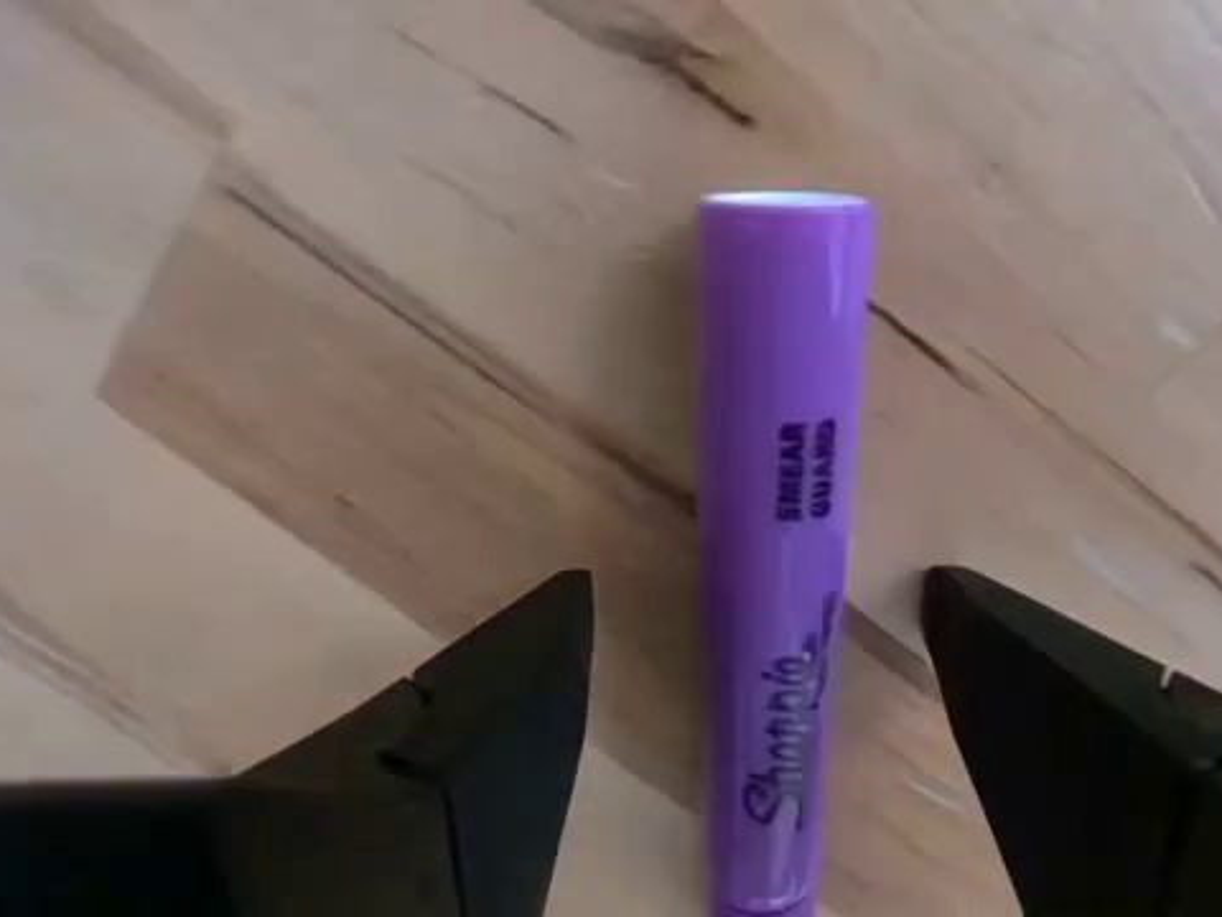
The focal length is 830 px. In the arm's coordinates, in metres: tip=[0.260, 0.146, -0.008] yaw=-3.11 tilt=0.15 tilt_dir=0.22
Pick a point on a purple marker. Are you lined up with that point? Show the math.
Purple marker: pixel (785, 548)
Spot straight below the gripper: (774, 598)
Offset right in the picture ≈ 0.001 m
Offset up in the picture ≈ 0.015 m
Picture right, in the arm's axes = (cos(yaw), sin(yaw)) = (cos(-3.11), sin(-3.11)) = (-1.000, -0.032)
Picture up, in the arm's axes = (-sin(yaw), cos(yaw)) = (0.032, -1.000)
Move = offset right × picture right + offset up × picture up = 0.001 × (-1.000, -0.032) + 0.015 × (0.032, -1.000) = (-0.001, -0.015) m
New position = tip + move = (0.260, 0.146) + (-0.001, -0.015) = (0.259, 0.131) m
Length of the move = √((-0.001)² + (-0.015)²) = 0.015 m
Lined up (within 0.02 m)? 0.015 < 0.02, so yes
